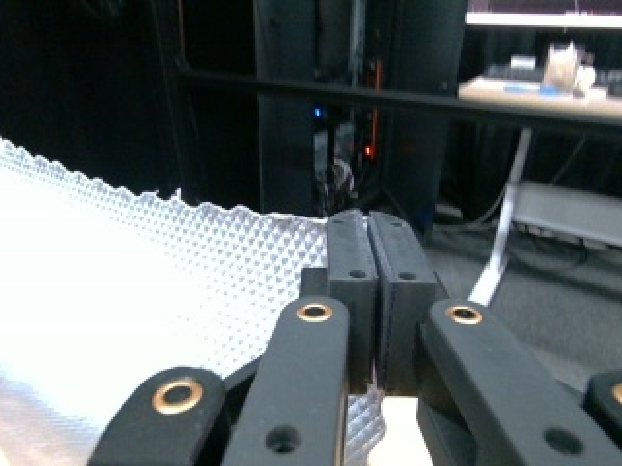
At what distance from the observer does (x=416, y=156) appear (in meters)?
1.568

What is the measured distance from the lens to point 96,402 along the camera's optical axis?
0.135 metres

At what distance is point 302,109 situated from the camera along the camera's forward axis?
1.459 m

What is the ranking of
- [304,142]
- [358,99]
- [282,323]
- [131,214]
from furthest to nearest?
[304,142] → [358,99] → [131,214] → [282,323]

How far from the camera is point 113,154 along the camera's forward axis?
1222mm

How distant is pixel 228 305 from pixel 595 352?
140.6 cm

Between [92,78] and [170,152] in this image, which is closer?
[92,78]

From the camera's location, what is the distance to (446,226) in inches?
73.00

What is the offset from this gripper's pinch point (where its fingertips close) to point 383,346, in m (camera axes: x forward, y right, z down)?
(-0.029, 0.001, 0.014)

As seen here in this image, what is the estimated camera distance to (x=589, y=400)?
5.5 centimetres

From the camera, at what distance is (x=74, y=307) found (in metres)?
0.157

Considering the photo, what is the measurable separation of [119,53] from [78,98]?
0.164 meters

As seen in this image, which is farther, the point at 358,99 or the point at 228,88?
the point at 228,88

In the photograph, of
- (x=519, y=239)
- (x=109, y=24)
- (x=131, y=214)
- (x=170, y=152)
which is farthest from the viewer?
(x=519, y=239)

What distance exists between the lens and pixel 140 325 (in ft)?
0.488

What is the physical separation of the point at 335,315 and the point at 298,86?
1065 millimetres

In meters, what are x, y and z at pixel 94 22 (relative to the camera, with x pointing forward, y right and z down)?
(1.066, -0.538, -0.525)

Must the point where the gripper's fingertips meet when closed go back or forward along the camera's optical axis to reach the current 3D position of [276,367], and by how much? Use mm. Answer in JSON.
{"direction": "back", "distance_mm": 52}

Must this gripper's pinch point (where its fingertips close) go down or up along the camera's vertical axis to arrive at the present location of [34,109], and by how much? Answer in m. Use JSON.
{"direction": "up", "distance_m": 0.301}

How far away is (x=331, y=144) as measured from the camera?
1733mm

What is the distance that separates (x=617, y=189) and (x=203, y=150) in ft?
4.870

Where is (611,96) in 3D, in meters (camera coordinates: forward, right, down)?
(0.912, 0.674, -0.308)

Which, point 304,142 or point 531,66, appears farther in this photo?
point 304,142

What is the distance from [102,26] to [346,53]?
0.971m

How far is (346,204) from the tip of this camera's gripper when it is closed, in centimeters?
176.6

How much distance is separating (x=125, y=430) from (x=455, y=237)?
6.068ft

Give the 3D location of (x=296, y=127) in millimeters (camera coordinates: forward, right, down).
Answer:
(1495, -50, -374)
